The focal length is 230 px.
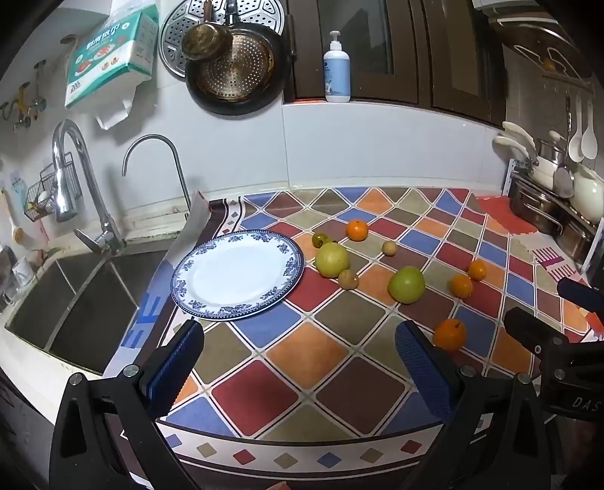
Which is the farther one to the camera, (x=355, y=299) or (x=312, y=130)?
(x=312, y=130)

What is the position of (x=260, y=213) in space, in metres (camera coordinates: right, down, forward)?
(-0.093, -0.103, 0.545)

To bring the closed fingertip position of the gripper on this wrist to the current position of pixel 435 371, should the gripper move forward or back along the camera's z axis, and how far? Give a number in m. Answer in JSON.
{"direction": "back", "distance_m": 0.065}

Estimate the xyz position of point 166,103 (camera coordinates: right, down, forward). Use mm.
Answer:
(-312, -359, 392)

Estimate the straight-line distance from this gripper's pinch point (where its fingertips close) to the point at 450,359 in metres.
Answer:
0.09

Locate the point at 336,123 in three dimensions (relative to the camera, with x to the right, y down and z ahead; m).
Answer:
(0.085, -0.303, 0.461)

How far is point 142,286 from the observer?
15.40 inches

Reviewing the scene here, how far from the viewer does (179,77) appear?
0.36 meters

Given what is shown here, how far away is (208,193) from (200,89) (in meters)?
0.27

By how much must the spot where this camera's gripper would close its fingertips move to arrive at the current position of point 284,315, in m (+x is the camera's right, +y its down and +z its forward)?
(-0.019, 0.042, 0.161)

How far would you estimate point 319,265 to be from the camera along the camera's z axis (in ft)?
1.08

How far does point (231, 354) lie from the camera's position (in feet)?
0.81

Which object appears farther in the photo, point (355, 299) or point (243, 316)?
point (355, 299)

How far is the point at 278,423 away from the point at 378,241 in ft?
1.13

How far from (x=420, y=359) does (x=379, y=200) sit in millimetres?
510

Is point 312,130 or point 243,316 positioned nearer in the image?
point 243,316

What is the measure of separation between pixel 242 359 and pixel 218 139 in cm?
46.6

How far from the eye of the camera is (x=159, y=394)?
0.06m

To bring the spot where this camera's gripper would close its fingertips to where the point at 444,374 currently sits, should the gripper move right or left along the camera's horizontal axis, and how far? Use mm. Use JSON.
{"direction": "right", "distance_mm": 50}

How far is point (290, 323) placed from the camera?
11.08 inches

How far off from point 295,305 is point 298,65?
54.4 centimetres

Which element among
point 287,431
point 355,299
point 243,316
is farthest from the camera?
point 355,299

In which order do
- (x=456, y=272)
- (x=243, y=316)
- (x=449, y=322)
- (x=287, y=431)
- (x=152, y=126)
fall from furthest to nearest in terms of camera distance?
(x=152, y=126)
(x=456, y=272)
(x=243, y=316)
(x=449, y=322)
(x=287, y=431)

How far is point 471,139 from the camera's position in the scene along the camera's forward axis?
18.36 inches

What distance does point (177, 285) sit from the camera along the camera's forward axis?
13.15 inches

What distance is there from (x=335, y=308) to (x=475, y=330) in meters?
0.20

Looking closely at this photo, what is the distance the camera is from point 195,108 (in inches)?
16.29
